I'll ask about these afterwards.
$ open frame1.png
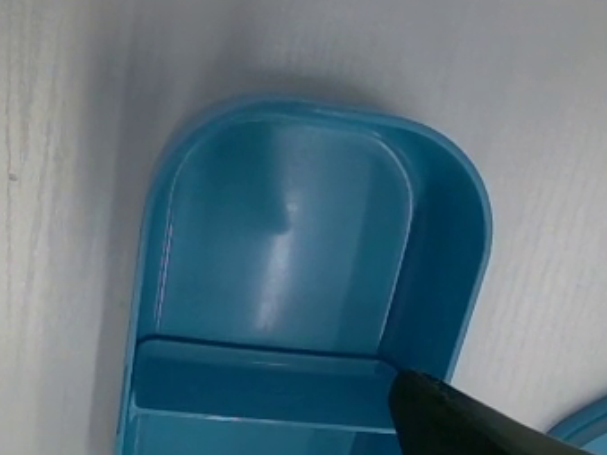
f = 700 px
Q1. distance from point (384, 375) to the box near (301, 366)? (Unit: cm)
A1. 3.0 cm

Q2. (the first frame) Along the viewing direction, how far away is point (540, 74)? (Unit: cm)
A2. 24.5 cm

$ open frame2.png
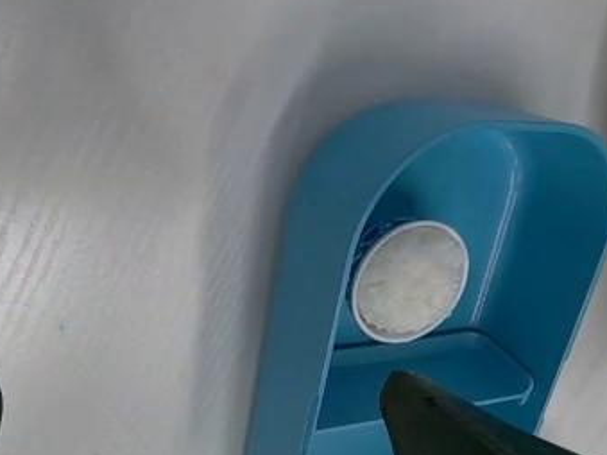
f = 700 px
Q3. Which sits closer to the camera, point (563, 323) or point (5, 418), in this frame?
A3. Point (5, 418)

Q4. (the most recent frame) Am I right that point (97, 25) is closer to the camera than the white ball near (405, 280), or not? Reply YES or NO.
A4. YES

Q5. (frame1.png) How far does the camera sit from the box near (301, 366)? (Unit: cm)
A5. 25.5 cm

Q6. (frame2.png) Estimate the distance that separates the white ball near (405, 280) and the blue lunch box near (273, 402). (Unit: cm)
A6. 5.9 cm

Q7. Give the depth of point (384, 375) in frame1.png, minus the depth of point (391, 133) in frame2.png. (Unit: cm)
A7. 5.6 cm

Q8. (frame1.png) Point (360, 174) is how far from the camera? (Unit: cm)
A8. 24.1 cm

